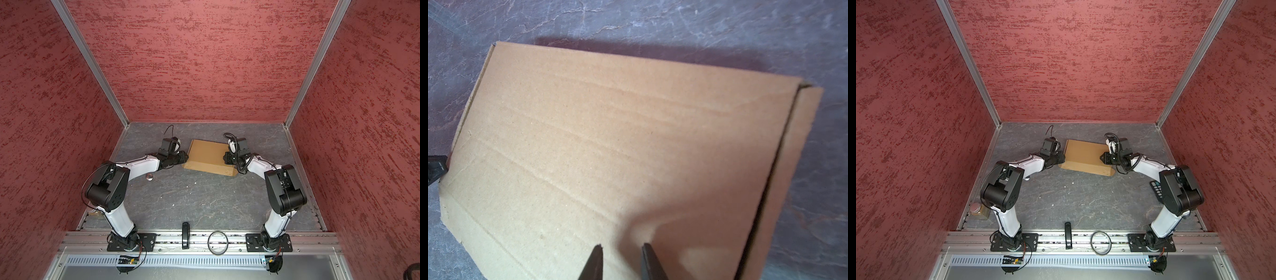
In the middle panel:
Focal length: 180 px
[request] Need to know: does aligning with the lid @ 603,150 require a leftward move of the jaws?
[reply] Yes
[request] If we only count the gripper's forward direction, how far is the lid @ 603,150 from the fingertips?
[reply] 45 millimeters
